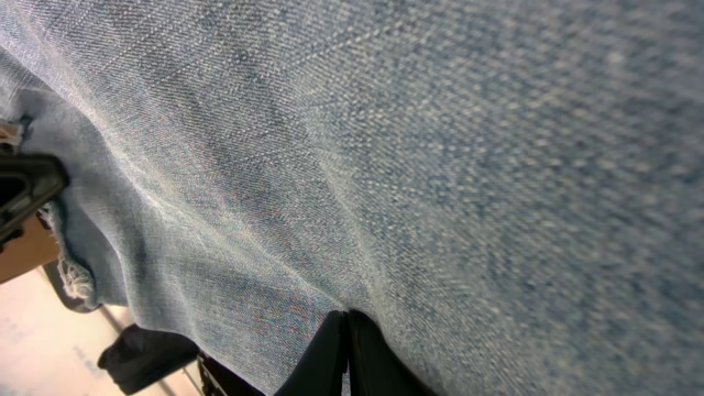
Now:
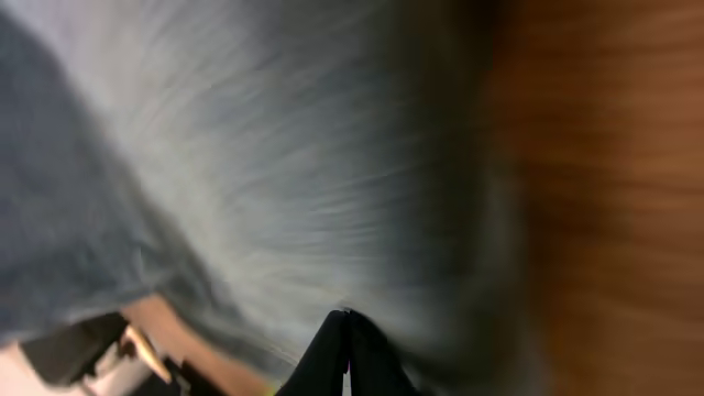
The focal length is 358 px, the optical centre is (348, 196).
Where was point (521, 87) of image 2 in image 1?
out of view
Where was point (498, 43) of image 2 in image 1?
out of view
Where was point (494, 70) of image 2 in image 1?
out of view
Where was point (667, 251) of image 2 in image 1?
out of view
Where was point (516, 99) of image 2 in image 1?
out of view
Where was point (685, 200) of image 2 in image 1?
out of view
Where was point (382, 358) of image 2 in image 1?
on the gripper
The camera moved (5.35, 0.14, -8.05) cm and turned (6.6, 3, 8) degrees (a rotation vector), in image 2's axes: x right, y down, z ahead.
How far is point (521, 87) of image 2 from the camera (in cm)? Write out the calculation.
In image 1: out of view, so can't triangulate
Estimated depth ≈ 6.2 cm
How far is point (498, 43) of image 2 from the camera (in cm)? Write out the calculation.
In image 1: out of view, so can't triangulate
Estimated depth ≈ 6.0 cm
